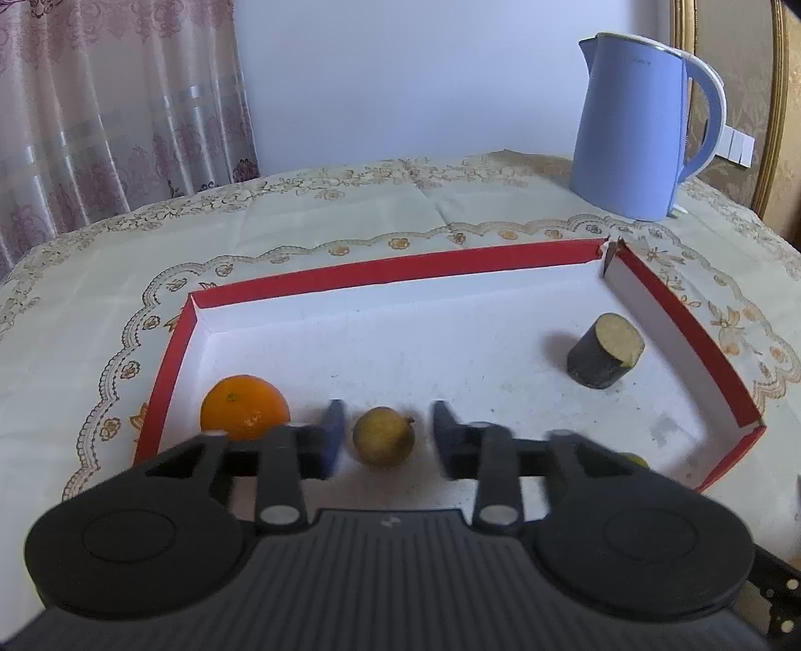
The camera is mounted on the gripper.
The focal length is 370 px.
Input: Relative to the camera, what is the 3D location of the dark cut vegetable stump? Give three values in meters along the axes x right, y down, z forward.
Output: (0.112, 0.018, 0.173)
